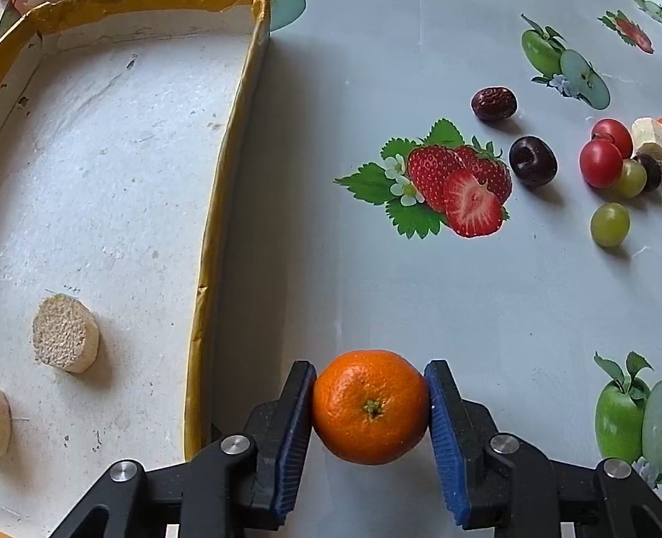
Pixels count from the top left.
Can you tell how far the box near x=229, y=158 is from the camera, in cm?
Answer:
14 cm
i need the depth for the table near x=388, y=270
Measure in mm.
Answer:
166 mm
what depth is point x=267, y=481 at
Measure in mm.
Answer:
72 mm
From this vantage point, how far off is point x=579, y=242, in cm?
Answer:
18 cm
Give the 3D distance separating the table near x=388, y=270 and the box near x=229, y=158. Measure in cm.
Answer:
8 cm
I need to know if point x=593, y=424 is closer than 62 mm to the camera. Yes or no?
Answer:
No
